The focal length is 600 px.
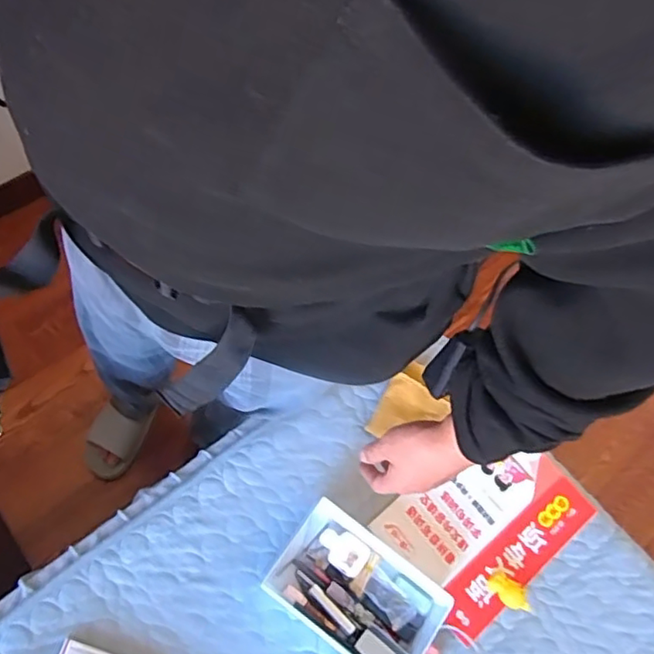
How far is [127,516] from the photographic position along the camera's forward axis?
0.805 meters

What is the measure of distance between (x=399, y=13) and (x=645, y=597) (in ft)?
3.233

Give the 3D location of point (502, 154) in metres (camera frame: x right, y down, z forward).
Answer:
(0.050, -0.050, 0.190)

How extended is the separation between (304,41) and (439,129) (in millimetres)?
53

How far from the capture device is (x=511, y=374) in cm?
45.5

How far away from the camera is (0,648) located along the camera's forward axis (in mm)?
700

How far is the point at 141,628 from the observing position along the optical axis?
0.751m

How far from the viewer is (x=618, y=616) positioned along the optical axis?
915 millimetres

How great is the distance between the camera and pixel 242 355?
0.403 metres

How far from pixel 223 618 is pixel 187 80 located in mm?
733

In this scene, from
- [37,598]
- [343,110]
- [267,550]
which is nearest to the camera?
[343,110]

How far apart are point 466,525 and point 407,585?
0.437ft

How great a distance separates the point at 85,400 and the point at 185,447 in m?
0.304

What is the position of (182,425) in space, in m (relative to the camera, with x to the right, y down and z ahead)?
(-0.312, 0.210, 1.222)

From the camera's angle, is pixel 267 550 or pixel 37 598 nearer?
pixel 37 598

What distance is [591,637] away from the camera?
2.946ft

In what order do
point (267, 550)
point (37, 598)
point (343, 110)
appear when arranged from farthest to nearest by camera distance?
point (267, 550) > point (37, 598) > point (343, 110)

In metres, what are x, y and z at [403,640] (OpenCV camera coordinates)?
(0.095, 0.425, 0.814)

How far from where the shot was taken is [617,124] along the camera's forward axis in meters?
0.205

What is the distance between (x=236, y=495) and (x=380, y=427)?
0.238 meters

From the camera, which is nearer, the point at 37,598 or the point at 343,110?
the point at 343,110

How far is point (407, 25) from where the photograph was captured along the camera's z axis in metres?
0.177
